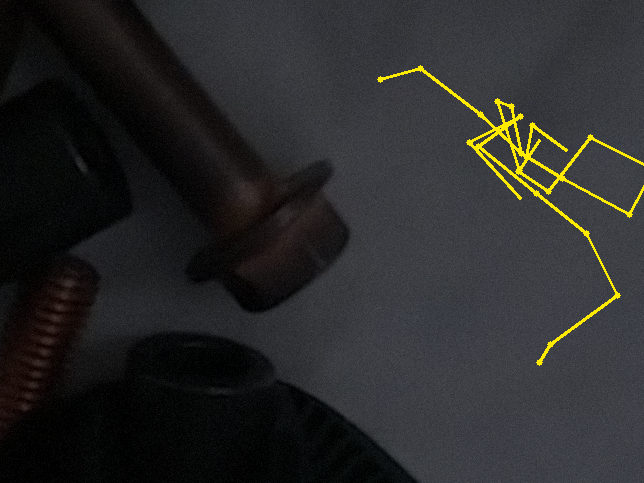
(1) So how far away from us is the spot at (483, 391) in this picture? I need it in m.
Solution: The spot at (483, 391) sits about 0.123 m away.
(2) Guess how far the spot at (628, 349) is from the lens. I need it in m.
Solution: Depth: 0.123 m.
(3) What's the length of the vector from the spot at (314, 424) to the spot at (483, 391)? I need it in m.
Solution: ~0.023 m
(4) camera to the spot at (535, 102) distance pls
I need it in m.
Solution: Estimated at 0.113 m.
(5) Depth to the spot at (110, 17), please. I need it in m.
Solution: Roughly 0.094 m from the viewpoint.
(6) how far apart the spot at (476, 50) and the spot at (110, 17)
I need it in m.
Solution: 0.043 m or so.
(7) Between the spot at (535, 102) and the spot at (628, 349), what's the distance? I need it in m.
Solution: Just about 0.034 m.
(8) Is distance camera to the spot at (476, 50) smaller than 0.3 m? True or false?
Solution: True
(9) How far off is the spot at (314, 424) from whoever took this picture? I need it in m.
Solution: 0.115 m from the camera.
